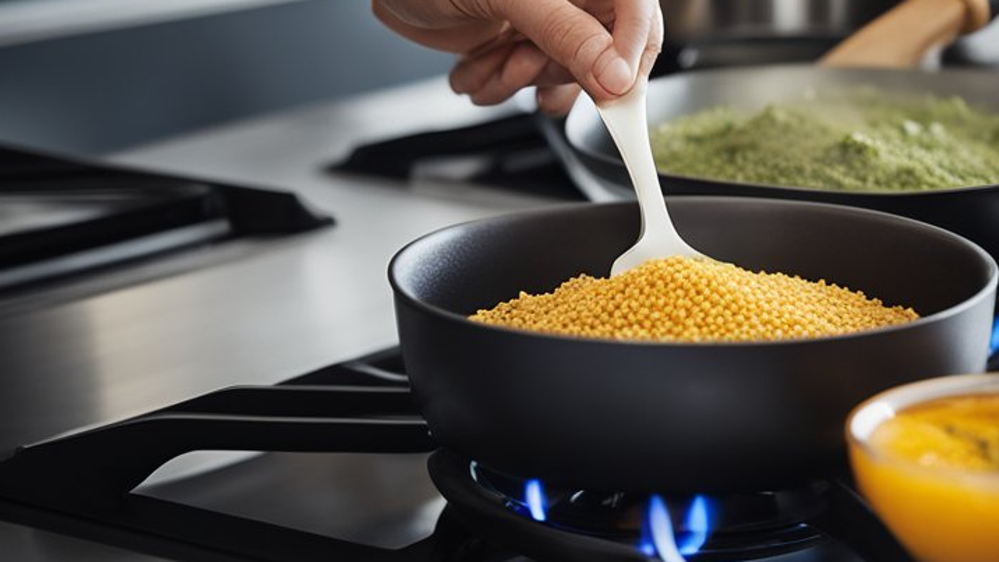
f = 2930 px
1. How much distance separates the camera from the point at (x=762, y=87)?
4.5 ft
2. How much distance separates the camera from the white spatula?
3.6 ft
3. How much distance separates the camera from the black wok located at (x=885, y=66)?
4.7 ft
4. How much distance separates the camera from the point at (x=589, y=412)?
3.1 ft
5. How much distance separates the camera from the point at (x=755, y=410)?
3.1 ft
